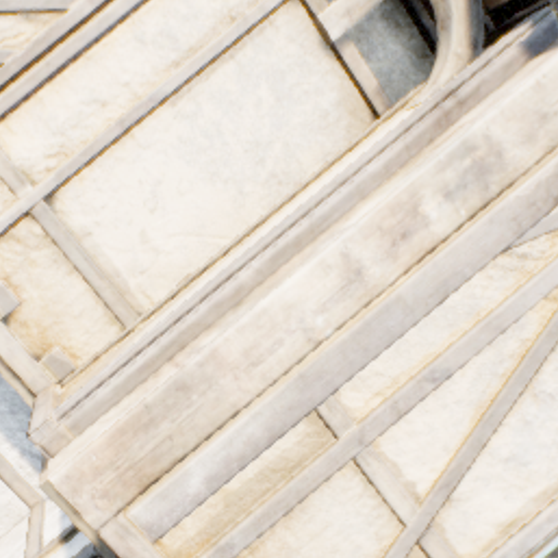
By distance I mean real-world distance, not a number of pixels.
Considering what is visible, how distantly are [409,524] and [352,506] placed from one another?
26 cm

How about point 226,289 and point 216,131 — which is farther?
point 216,131

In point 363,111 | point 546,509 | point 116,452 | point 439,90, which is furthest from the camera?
point 363,111

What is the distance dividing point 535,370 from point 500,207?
0.70 m

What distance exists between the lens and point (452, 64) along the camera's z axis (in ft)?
12.1

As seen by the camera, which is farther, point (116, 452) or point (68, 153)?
point (68, 153)

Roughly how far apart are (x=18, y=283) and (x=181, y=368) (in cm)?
138

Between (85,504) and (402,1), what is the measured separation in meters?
3.13

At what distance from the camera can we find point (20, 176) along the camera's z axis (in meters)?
3.52

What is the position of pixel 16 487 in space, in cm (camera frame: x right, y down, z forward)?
(-166, 131, 406)

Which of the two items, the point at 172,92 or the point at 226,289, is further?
the point at 172,92

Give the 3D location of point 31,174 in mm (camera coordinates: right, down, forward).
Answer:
(-1287, -520, 3563)

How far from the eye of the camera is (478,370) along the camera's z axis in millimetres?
3034

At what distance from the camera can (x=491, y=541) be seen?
3086 mm

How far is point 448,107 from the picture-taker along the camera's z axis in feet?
10.6

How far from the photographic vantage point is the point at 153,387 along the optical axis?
8.73 ft

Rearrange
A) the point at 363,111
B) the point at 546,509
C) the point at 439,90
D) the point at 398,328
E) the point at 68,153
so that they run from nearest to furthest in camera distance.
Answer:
1. the point at 398,328
2. the point at 546,509
3. the point at 439,90
4. the point at 68,153
5. the point at 363,111

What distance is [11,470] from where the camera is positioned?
160 inches

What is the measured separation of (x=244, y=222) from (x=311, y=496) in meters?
1.65

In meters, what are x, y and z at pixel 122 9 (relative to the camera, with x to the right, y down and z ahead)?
(-0.81, -1.31, 3.66)

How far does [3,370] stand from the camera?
358 cm

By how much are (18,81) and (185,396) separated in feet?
6.35

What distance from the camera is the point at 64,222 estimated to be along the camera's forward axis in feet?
11.9
